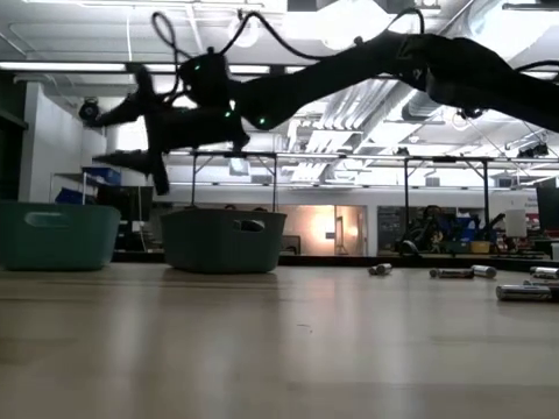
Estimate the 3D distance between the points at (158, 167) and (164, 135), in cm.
6.4
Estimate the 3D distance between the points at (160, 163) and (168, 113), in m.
0.078
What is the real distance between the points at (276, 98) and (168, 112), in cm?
15.4
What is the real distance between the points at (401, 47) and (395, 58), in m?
0.016
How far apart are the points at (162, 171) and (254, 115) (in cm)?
16.7
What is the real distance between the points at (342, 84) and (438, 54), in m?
0.122
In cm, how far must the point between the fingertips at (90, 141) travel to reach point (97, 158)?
2.5
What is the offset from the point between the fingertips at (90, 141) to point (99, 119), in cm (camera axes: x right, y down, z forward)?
2.0, -2.6, -1.8
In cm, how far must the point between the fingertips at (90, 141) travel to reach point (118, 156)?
4.1
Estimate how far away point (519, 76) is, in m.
0.426
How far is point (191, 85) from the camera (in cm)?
57.7
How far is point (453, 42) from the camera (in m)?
0.434
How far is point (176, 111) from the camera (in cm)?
54.1
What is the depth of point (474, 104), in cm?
46.8
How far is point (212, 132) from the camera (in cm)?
54.9
